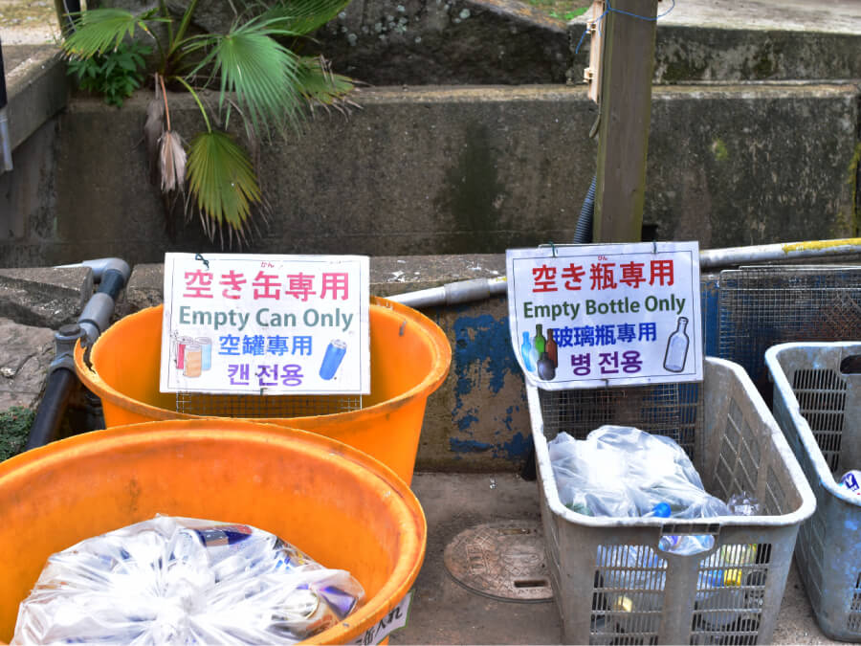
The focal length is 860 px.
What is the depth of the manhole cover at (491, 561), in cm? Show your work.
Edge pixels: (443, 562), (547, 562)
True size ≈ 37.1 cm
Size in the image = 547 − 443 = 104 px
Depth = focal length × true size / size in the image = 860 × 37.1 / 104 = 306.8 cm
